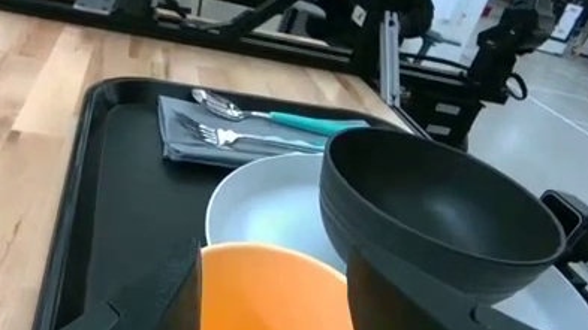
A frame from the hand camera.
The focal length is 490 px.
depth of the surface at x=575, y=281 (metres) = 0.416
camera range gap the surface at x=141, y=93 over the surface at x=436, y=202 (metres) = 0.109
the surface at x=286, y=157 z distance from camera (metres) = 0.404
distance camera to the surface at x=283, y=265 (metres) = 0.203
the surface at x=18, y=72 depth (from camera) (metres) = 0.479
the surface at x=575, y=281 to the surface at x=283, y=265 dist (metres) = 0.317
